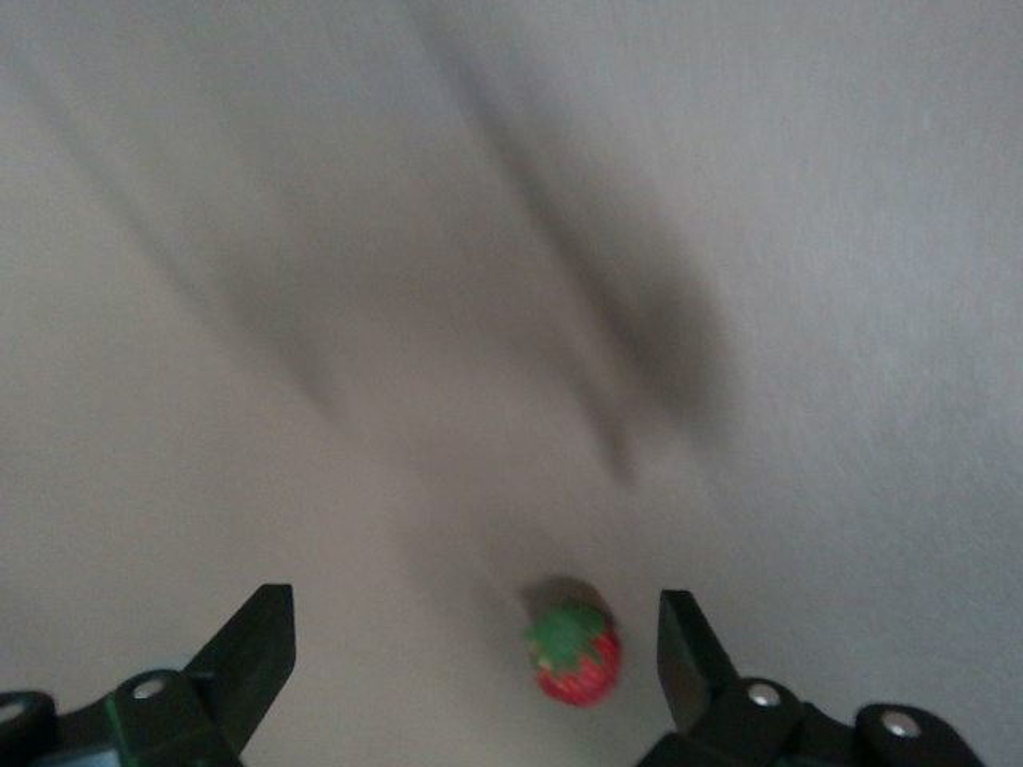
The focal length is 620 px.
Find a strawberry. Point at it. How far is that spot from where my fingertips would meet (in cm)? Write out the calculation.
Where the fingertips would meet: at (477, 624), depth ≈ 16.4 cm
Strawberry: at (573, 639), depth ≈ 20.5 cm
Forward = object depth − fingertip depth = 20.5 − 16.4 = 4.1 cm
Right of the fingertips ≈ 2.9 cm
Down from the fingertips ≈ 2.1 cm
Distance = √(forward² + right² + down²) = √(4.1² + 2.9² + 2.1²) = 5.4 cm
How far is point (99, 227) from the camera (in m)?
0.211
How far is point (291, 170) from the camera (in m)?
0.184
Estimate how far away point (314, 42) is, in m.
0.169
